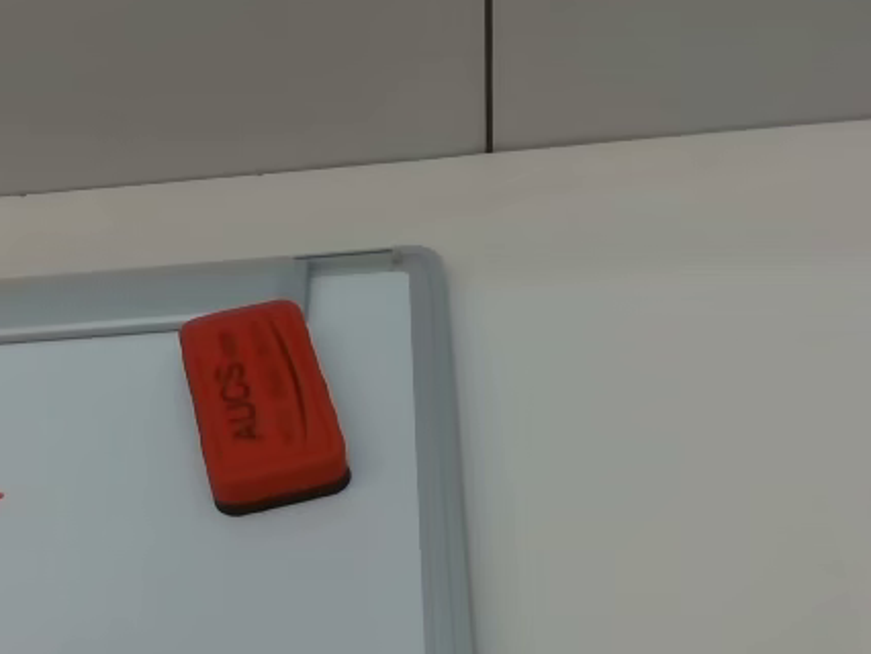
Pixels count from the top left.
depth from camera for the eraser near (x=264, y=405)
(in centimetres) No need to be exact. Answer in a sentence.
The eraser near (x=264, y=405) appears at a camera distance of 52 cm.
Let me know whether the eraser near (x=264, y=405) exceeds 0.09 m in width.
Nope
